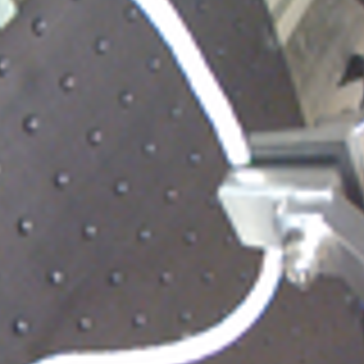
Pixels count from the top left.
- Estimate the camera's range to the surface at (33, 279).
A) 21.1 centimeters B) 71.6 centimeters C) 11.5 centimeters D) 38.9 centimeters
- A
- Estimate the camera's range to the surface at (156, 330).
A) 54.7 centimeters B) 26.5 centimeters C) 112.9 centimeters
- B
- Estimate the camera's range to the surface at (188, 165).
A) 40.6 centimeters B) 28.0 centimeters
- B
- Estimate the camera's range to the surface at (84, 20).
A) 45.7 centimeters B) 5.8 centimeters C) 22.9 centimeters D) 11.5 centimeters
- C
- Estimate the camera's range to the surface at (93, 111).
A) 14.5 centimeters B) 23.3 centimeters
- B
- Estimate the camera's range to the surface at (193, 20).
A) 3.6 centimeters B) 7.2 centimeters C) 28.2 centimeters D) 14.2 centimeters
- C
